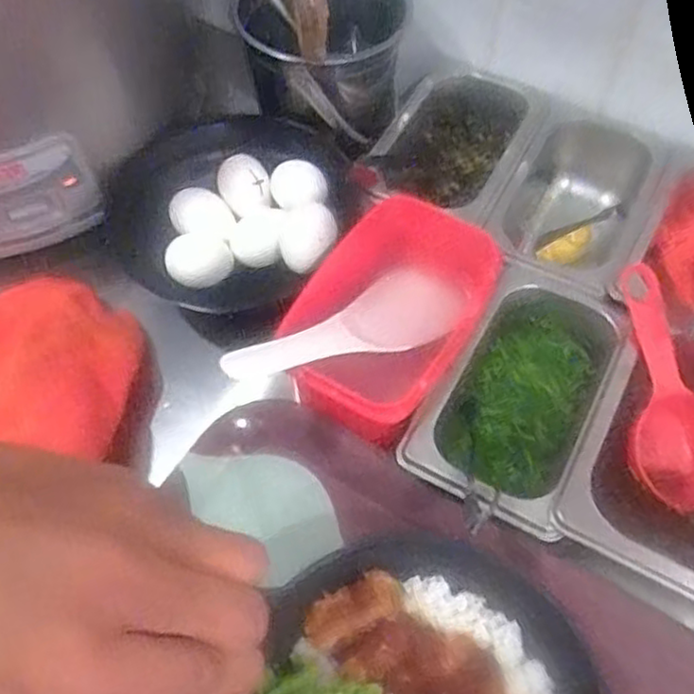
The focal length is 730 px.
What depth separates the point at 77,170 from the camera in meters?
0.52

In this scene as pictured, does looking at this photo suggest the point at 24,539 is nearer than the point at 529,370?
Yes

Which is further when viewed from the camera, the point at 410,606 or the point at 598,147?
the point at 598,147

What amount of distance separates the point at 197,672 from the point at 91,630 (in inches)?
1.72

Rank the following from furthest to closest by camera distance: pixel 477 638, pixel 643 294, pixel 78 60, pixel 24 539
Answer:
pixel 78 60 > pixel 643 294 > pixel 477 638 > pixel 24 539

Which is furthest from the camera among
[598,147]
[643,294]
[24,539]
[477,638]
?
[598,147]

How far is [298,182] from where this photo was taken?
0.55 m

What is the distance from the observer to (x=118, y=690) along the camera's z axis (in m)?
0.20

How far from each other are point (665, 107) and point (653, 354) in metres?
0.23

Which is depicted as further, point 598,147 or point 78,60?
point 598,147

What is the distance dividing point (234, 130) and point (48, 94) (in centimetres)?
14.0

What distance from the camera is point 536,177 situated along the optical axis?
61.0cm

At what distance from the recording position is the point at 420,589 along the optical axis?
0.39 metres

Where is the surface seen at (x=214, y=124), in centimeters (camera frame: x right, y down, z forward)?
(-10.3, -17.2, 56.3)

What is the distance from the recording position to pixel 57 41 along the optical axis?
0.50m

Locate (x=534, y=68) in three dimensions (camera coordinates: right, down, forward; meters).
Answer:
(0.154, -0.229, 0.598)

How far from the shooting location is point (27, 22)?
0.46m

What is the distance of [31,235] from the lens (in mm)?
540

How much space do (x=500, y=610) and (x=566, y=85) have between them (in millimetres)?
425

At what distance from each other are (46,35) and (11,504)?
1.269 feet

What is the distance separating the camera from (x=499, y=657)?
381 millimetres

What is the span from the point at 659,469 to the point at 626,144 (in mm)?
264

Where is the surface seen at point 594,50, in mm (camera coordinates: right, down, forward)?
(196, -235, 577)
